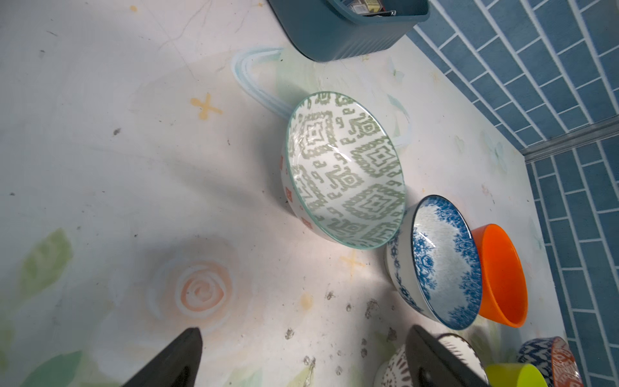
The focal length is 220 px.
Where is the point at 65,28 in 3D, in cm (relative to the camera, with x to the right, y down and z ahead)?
(-15.4, -10.9, 14.1)

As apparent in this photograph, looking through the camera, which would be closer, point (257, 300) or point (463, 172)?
point (257, 300)

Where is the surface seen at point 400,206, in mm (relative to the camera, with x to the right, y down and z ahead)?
(84, 1, 187)

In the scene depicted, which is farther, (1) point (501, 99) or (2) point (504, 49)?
(1) point (501, 99)

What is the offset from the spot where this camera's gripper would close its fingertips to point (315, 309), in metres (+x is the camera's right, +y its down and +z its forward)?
(0.011, 0.032, 0.090)

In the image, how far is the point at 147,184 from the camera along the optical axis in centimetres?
14.4

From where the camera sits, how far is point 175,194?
15.1cm

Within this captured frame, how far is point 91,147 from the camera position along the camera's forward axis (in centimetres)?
13.4

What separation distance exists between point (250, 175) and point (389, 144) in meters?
0.13

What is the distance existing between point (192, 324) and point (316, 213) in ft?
0.39

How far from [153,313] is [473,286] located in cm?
27.9

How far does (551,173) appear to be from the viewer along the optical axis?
0.62 metres

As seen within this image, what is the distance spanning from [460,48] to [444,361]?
23.68 inches

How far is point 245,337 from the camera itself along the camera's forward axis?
153mm

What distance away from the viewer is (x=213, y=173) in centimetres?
16.8

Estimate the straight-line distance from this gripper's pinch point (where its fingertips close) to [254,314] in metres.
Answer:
0.08

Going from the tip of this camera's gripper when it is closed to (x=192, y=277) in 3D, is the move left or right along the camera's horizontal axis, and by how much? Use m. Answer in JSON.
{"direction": "left", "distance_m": 0.074}

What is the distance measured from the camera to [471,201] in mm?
398

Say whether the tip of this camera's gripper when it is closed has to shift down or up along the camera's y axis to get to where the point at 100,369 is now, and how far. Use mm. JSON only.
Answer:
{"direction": "down", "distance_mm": 29}

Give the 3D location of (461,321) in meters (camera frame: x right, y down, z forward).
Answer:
(0.146, 0.098, 0.199)

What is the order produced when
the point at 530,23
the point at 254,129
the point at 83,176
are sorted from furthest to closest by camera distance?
the point at 530,23 > the point at 254,129 > the point at 83,176

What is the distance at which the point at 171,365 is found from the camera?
72 millimetres

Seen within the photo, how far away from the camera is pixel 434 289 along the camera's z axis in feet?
0.75

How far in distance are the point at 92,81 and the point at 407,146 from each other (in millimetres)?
344

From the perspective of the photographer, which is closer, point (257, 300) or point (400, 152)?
point (257, 300)

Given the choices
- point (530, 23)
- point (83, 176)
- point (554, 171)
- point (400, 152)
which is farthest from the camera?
point (554, 171)

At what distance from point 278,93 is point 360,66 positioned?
0.16m
